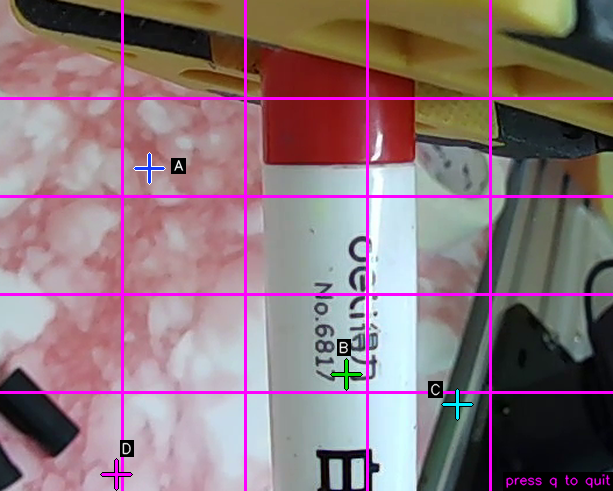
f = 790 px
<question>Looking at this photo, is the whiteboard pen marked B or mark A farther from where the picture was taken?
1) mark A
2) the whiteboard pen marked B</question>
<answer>1)</answer>
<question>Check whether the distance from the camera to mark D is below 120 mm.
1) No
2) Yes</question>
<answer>1)</answer>
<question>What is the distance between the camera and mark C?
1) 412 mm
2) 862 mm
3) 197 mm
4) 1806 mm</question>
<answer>1)</answer>
